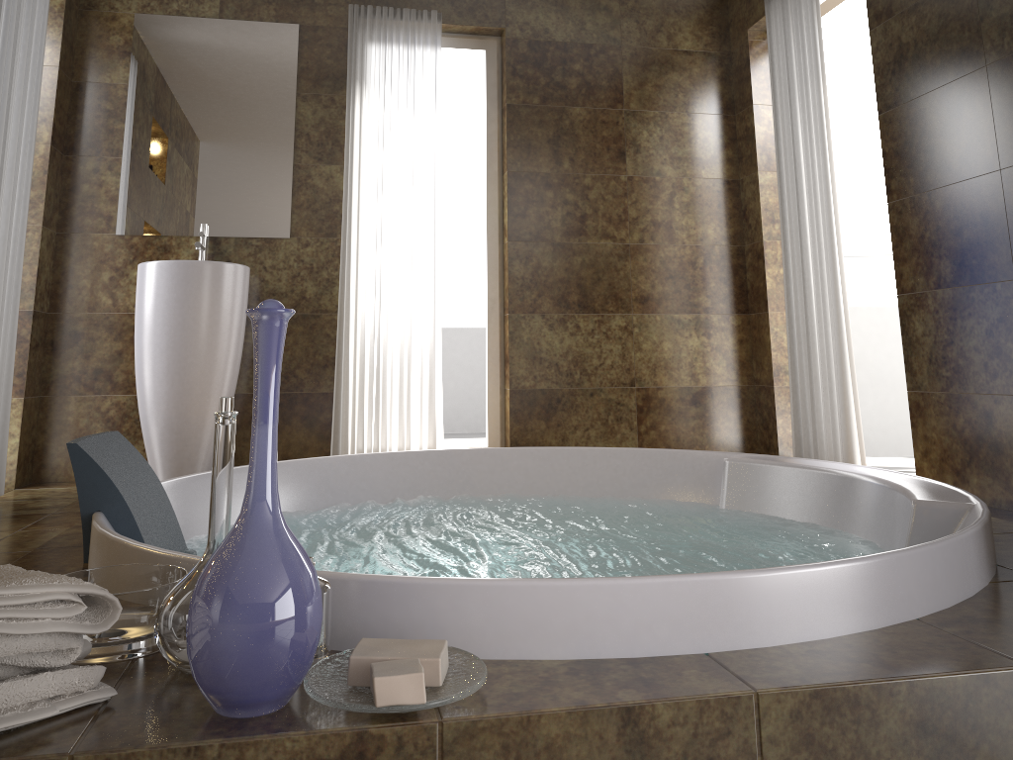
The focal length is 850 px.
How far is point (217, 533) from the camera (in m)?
0.96
